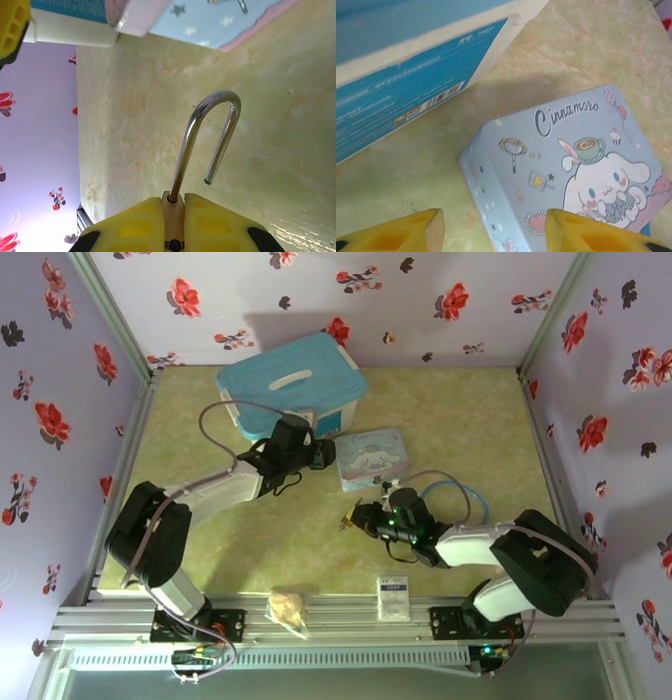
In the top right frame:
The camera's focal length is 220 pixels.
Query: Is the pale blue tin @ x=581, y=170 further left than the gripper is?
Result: nope
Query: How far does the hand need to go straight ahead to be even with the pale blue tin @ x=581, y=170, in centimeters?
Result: 7.7 cm forward.
